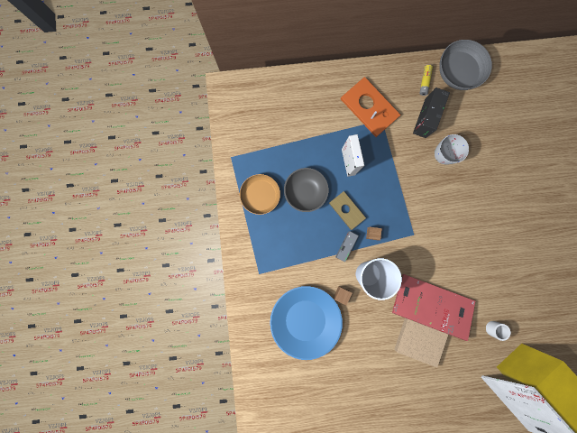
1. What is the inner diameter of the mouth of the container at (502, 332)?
28 mm
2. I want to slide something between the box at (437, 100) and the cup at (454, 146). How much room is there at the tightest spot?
25 mm
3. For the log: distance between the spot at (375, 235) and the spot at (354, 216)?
60 mm
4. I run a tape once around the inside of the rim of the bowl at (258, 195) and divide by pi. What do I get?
86 mm
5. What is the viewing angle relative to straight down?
4 degrees
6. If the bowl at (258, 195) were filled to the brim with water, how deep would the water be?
20 mm
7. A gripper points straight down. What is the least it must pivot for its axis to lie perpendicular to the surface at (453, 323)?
12 degrees
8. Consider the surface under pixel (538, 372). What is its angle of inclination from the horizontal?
90 degrees
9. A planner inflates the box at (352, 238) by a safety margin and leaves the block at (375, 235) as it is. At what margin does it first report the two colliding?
22 mm
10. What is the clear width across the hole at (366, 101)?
36 mm
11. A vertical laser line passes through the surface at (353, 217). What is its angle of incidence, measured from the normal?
1 degree
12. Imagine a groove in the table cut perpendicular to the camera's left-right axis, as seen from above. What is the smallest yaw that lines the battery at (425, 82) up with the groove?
12 degrees
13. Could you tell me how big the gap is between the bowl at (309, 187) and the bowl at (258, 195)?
9 mm
